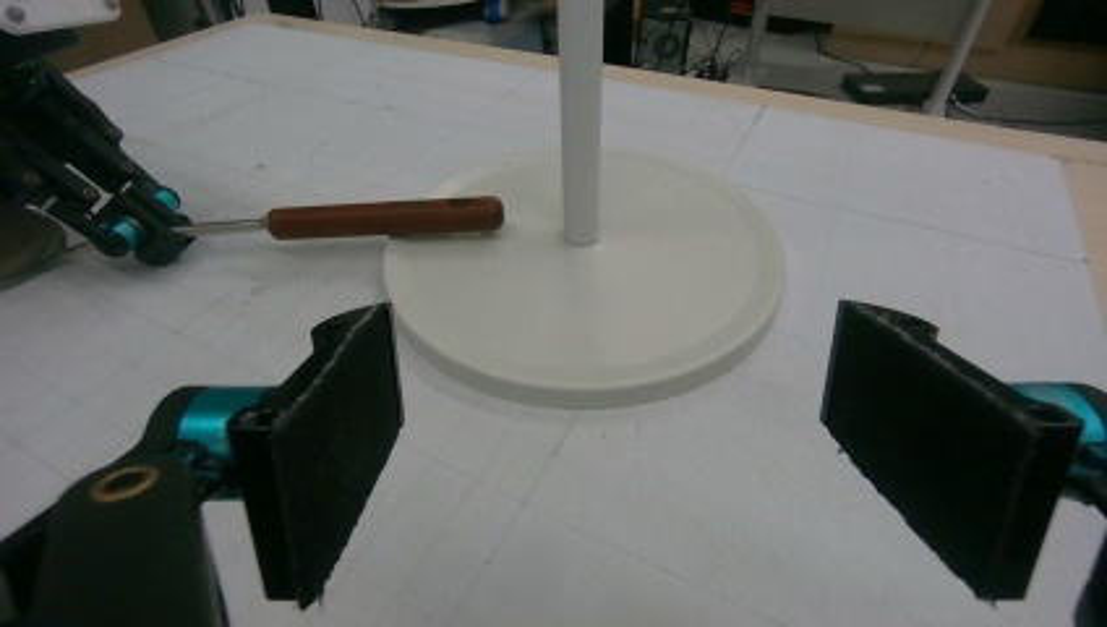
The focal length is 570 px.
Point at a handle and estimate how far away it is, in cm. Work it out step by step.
Position in the image: (439, 215)
Edges: (267, 223), (502, 213)
Span in the image = sqrt((502 - 267)^2 + (223 - 213)^2) = 235 px
Actual span ≈ 12.3 cm
Depth = focal length * actual span / span in the image = 570 * 12.3 / 235 = 29.8 cm
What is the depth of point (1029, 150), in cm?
39.1
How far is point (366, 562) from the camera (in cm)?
19.0
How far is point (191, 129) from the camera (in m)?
0.447
